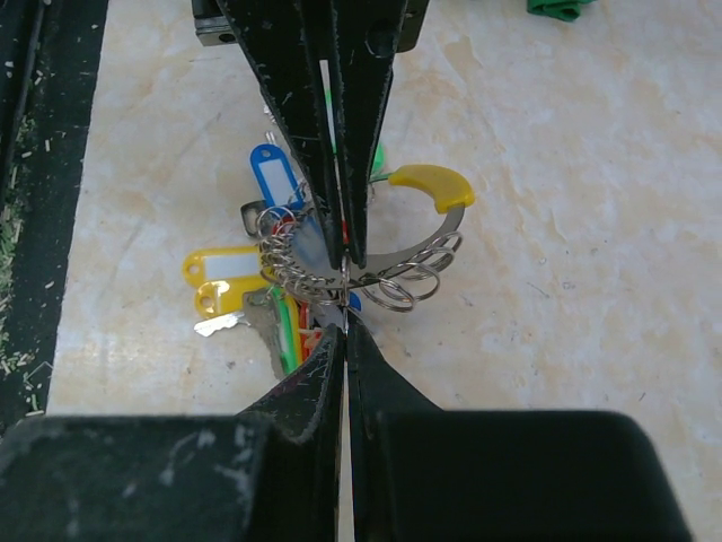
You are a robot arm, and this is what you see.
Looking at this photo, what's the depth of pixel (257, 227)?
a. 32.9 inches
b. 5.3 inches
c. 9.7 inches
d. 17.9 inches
c
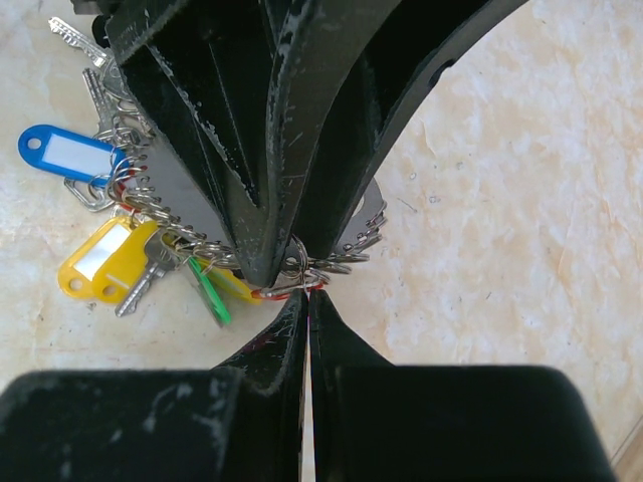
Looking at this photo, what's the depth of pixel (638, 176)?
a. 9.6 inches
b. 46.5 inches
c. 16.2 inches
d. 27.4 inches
c
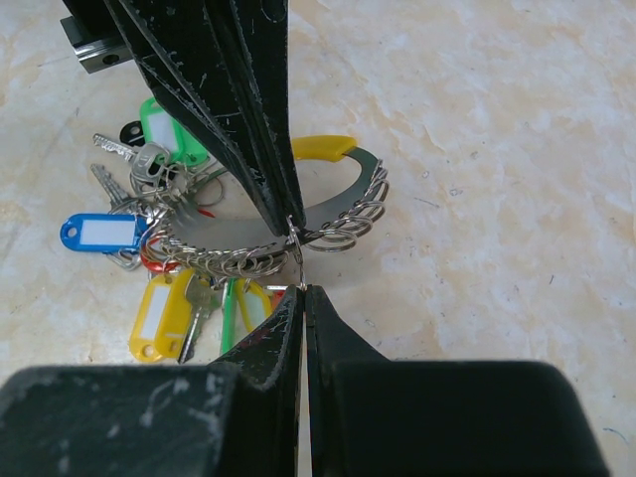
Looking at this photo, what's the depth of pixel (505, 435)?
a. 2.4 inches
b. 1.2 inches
b
